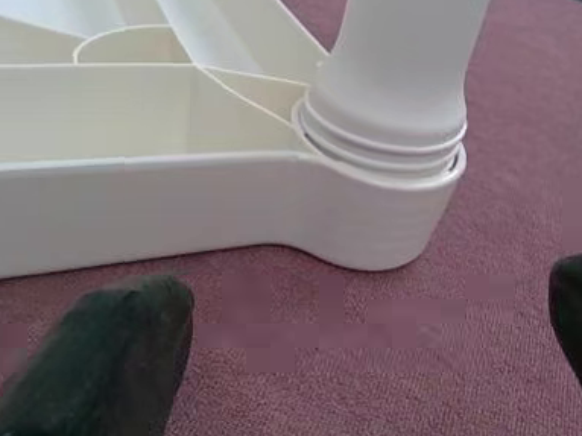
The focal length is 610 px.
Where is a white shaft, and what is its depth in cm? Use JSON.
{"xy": [382, 110], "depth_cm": 16.9}
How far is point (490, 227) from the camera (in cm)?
24.1
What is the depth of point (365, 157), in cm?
17.4
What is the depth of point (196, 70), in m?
0.194
